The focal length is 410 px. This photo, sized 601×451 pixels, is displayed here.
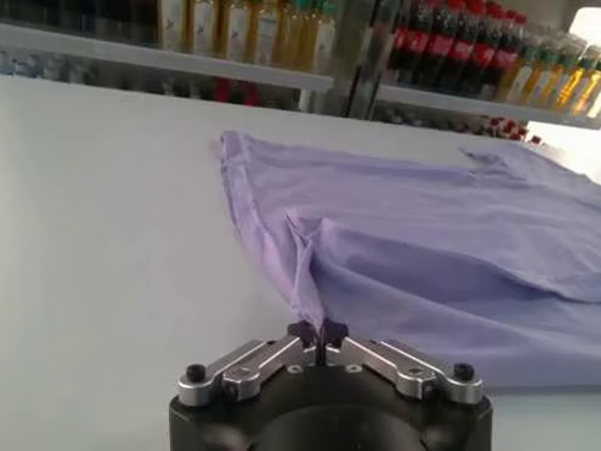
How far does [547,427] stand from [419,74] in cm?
106.6

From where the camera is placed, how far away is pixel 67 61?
1031 mm

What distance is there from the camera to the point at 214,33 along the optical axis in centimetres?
93.0

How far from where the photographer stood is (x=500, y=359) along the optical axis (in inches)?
9.80

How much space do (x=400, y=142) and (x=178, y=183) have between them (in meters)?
0.317

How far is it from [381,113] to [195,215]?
1.136 meters

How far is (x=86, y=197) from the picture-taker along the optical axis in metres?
0.293

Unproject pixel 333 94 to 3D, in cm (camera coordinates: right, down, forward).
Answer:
(8.4, -33.4, 104.5)

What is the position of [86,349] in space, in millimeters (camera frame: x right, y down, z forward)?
(-105, 61, 193)

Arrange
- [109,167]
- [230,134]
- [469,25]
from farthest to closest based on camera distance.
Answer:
1. [469,25]
2. [230,134]
3. [109,167]

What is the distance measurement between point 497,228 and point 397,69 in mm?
829

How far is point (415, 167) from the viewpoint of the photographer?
17.74 inches

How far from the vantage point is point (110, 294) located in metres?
0.225

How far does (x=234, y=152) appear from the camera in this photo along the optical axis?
390mm

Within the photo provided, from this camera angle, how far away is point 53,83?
1.452 feet

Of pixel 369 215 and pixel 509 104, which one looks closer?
pixel 369 215

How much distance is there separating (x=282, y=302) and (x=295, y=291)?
0.64 inches

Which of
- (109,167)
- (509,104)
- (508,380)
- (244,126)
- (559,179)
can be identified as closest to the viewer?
(508,380)

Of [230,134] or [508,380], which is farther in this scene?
[230,134]

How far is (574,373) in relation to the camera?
0.252m

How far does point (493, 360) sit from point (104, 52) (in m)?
0.951

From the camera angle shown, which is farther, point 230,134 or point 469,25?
point 469,25

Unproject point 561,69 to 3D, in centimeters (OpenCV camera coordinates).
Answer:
(76.6, -45.8, 120.2)
